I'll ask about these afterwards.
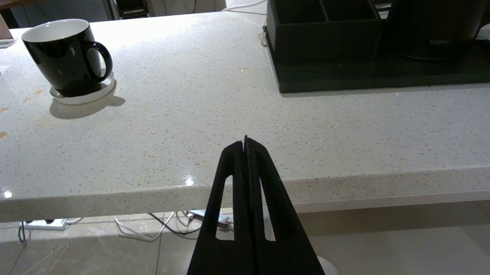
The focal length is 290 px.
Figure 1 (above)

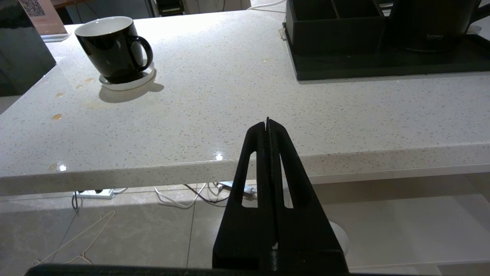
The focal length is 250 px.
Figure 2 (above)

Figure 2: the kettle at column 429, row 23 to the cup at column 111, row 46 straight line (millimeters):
536
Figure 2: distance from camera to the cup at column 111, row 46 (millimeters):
380
